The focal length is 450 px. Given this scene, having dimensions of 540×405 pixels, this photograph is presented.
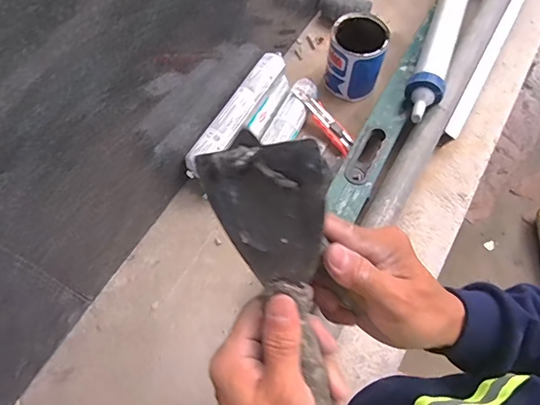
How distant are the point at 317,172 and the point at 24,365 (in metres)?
0.559

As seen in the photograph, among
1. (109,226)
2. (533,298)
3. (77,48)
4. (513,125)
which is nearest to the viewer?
(533,298)

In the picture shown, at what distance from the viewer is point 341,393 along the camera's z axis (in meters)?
0.639

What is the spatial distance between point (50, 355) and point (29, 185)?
12.71 inches

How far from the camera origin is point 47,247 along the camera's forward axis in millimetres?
524

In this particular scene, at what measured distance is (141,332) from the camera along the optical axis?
674 mm

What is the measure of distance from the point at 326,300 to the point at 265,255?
0.066 metres

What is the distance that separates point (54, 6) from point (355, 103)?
1.933ft

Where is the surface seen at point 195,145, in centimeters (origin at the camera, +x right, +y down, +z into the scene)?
(-12.1, -9.2, 72.3)

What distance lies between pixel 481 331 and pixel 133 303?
0.520 meters

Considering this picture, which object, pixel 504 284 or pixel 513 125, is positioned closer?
pixel 504 284

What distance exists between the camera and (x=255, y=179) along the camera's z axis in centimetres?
26.7

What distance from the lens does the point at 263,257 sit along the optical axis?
11.45 inches

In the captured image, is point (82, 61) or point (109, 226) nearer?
point (82, 61)

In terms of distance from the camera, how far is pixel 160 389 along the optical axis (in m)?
0.639

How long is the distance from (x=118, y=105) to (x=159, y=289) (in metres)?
0.317

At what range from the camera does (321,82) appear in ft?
2.853

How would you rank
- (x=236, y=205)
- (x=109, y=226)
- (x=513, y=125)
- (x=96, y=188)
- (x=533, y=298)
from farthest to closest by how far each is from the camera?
(x=513, y=125) > (x=109, y=226) > (x=96, y=188) > (x=533, y=298) > (x=236, y=205)

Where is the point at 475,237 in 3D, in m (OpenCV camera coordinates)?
(0.727, 0.122, 1.572)

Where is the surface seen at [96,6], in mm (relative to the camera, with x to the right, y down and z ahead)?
(-162, -183, 415)

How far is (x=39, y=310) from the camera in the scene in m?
0.580

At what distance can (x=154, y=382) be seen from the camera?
64.3 cm
